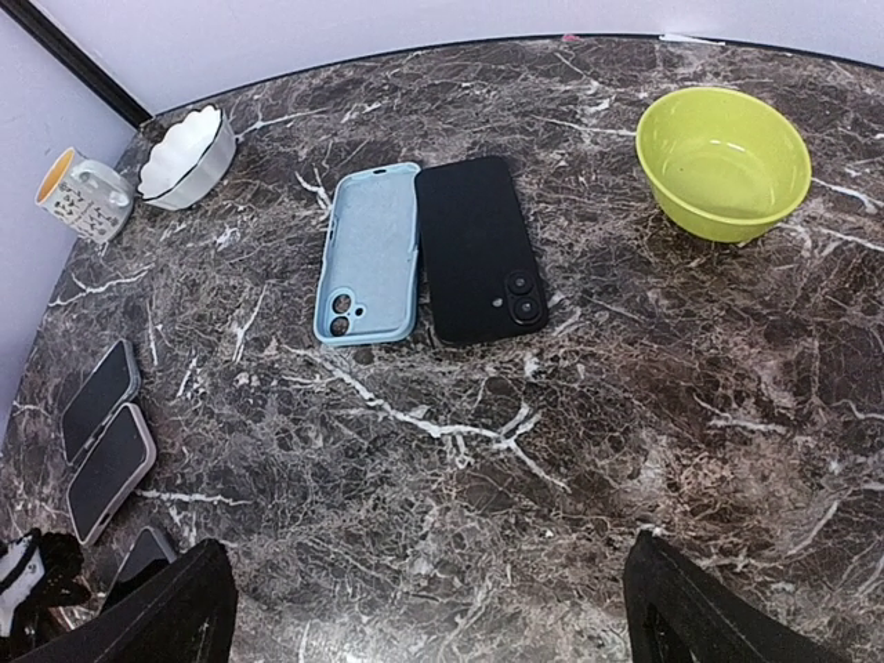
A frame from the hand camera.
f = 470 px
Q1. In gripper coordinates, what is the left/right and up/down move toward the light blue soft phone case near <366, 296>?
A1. To center the light blue soft phone case near <366, 296> on the tool axis, the gripper moves 46 mm left and 34 mm down.

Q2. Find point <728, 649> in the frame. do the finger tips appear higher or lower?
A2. The finger tips are higher in the frame.

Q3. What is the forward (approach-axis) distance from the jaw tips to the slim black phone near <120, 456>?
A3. Estimated 214 mm.

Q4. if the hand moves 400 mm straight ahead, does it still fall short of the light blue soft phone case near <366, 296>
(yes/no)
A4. No.

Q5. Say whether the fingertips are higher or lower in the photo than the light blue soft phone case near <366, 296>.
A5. The fingertips are lower in the photo.

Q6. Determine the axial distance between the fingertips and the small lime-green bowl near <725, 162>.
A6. The small lime-green bowl is 229 mm ahead.

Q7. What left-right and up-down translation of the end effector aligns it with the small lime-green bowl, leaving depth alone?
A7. 202 mm right and 78 mm up should do it.

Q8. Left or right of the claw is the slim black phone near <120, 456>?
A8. Looks like left.

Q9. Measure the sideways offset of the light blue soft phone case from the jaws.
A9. About 46 mm left, I think.

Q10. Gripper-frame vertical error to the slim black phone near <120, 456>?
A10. In the end effector's frame, the vertical correction needed to align with the slim black phone near <120, 456> is 171 mm down.

